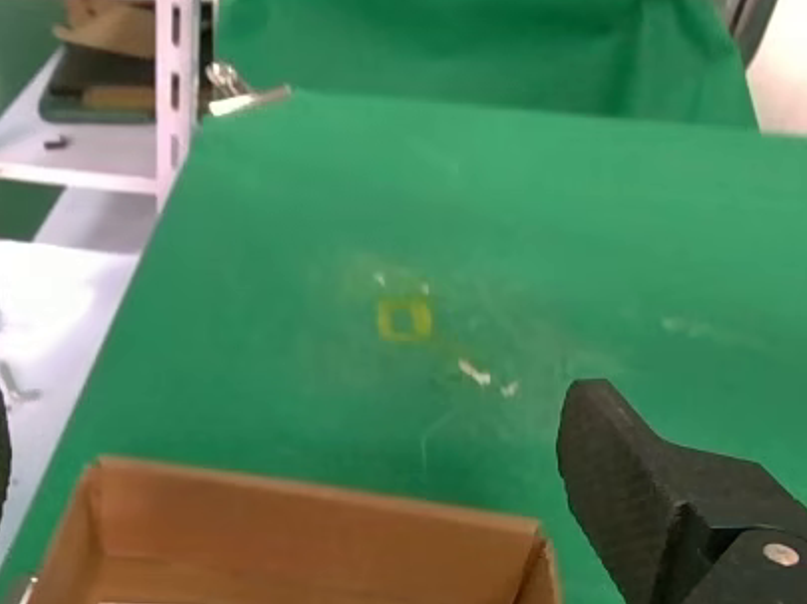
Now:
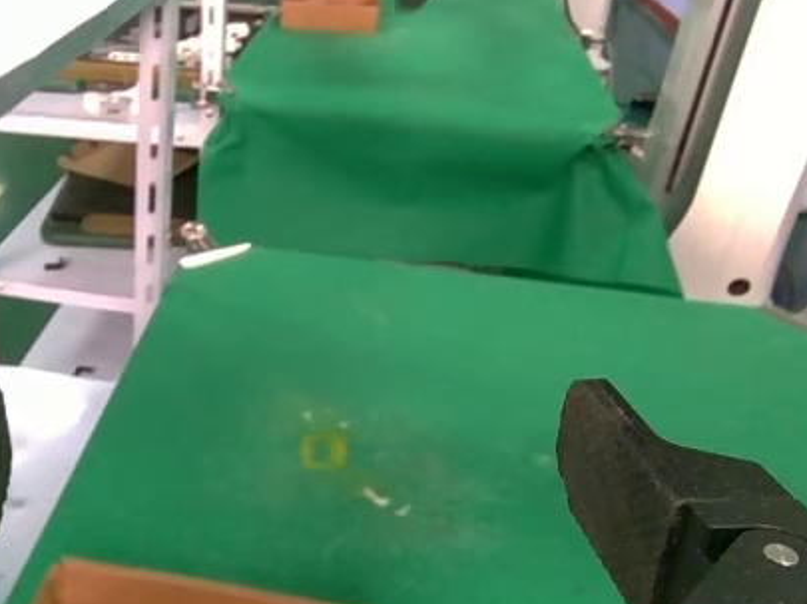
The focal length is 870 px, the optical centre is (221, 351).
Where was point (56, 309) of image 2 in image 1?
[62, 192]
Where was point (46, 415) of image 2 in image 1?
[59, 299]
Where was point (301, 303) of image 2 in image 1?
[357, 151]
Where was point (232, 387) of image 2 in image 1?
[284, 248]
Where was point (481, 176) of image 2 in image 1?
[535, 18]
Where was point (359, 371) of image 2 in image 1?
[435, 226]
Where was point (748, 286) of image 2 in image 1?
out of view
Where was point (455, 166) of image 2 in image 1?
[506, 7]
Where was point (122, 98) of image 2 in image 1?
out of view
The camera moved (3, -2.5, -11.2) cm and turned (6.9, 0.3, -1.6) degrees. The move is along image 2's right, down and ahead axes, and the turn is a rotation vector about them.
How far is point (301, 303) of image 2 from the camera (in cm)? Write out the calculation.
Same point in image 1: (357, 151)
Lens distortion: small
Corrected for the turn = (357, 151) rotated by (-6.9, -0.3, 1.6) degrees = (354, 263)
Disparity in x = 354 - 301 = 53 px
Pixels from centre = 354 - 221 = 133 px
Depth = (focal length × move right - pixels from centre × move ahead) / disparity = (870 × 3 - 133 × (-11.2)) / 53 = (2610 - (-1489.6)) / 53 = 4099.6 / 53 = 77.4 cm
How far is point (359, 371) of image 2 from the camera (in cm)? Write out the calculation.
Same point in image 1: (435, 226)
Lens distortion: small
Corrected for the turn = (435, 226) rotated by (-6.9, -0.3, 1.6) degrees = (430, 338)
Disparity in x = 430 - 359 = 71 px
Pixels from centre = 430 - 221 = 209 px
Depth = (focal length × move right - pixels from centre × move ahead) / disparity = (870 × 3 - 209 × (-11.2)) / 71 = (2610 - (-2340.8)) / 71 = 4950.8 / 71 = 69.7 cm
